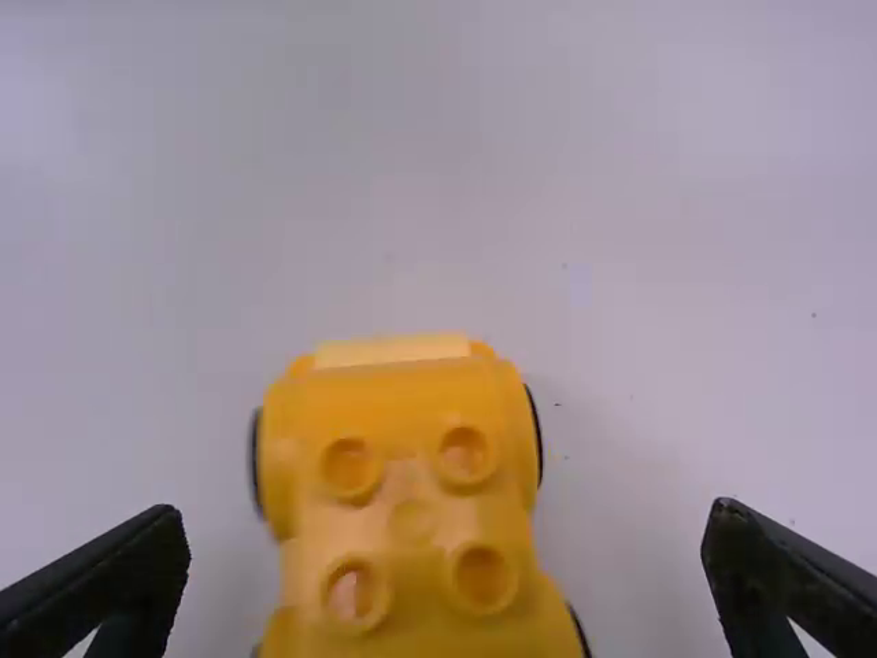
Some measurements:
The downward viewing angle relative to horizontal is 60 degrees.
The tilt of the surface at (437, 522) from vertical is 86 degrees.
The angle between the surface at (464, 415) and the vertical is 67 degrees.
